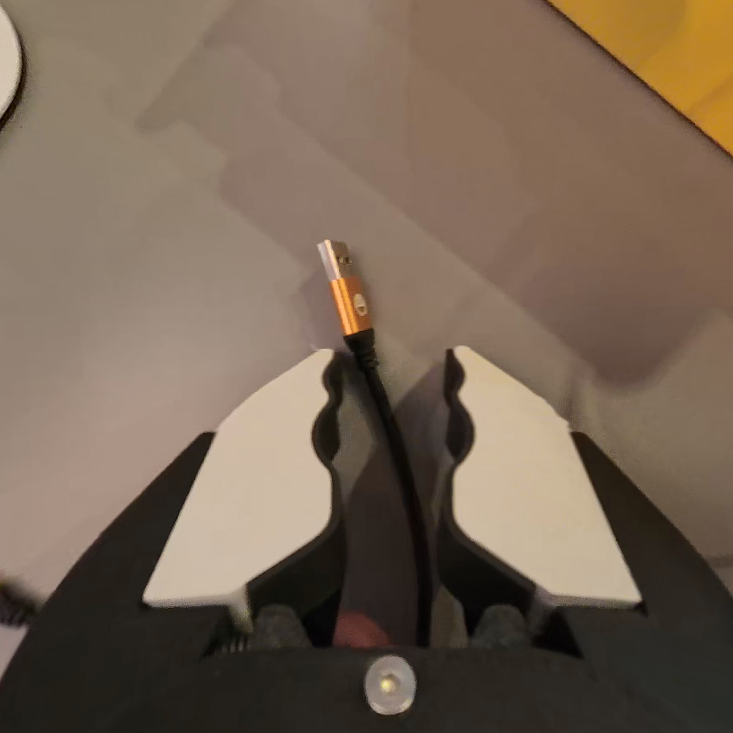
Along the viewing direction, how far away is the point at column 294, row 162, in centimeters?
Answer: 15.3 centimeters
how far away is the point at column 238, row 15 from the camera in this shot
Use centimeters.
Answer: 15.7 centimeters
Give the depth of the point at column 36, row 113 relative to the camera. Use centimeters.
Answer: 15.4 centimeters
How far are the point at column 238, row 15 and the point at column 319, row 34 from each other, in centimeters?
Answer: 2.8 centimeters
